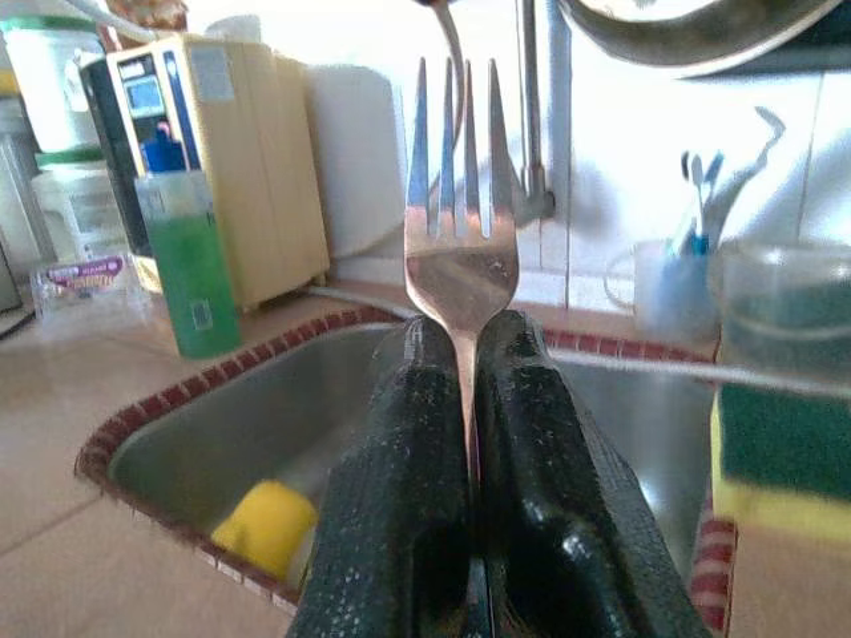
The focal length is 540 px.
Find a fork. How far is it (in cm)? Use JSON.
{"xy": [459, 271], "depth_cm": 11.0}
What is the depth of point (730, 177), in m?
0.37
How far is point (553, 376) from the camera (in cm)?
7.2
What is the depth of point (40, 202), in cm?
72.1
